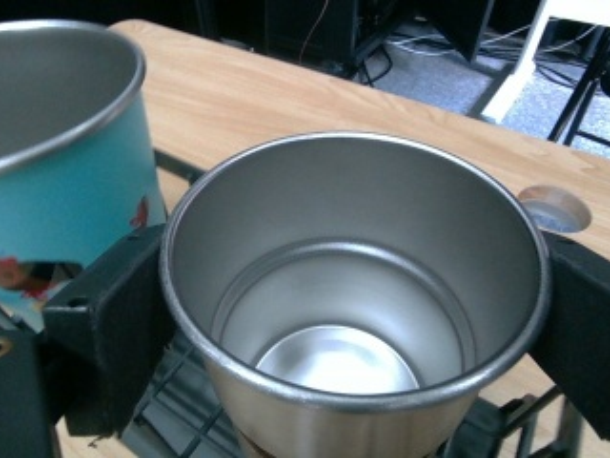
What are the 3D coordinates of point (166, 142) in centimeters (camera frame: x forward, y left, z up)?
(36.2, 12.2, 7.6)

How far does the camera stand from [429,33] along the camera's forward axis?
1944 mm

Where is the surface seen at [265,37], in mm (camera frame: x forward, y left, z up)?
(1545, 147, 718)

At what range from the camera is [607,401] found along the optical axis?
6.7cm

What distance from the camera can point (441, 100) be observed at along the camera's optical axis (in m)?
1.557

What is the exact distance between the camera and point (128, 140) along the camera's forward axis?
0.116m

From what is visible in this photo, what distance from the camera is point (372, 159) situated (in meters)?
0.113

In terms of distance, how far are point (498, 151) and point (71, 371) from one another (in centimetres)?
36.1

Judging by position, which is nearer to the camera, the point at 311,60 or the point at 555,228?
the point at 555,228

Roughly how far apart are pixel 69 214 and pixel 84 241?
13mm

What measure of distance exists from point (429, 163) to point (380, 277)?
0.147 ft

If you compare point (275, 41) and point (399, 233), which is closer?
point (399, 233)

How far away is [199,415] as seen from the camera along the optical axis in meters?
0.184

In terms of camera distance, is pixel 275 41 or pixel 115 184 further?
pixel 275 41

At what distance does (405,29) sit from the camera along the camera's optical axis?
6.478 feet

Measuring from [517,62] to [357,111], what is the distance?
1.555m

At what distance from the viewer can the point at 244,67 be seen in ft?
1.499

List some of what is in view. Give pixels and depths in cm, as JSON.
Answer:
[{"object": "steel cup", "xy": [353, 287], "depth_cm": 14.0}]
